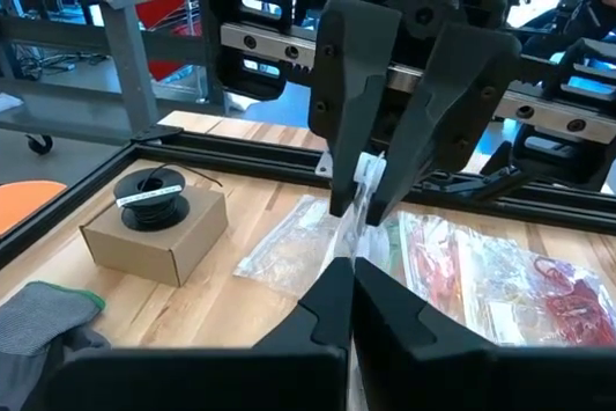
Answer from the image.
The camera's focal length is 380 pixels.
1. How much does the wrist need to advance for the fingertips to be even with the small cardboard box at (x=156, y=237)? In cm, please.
24 cm
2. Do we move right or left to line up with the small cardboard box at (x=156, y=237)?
left
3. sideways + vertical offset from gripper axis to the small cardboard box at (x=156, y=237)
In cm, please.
left: 17 cm, then down: 9 cm
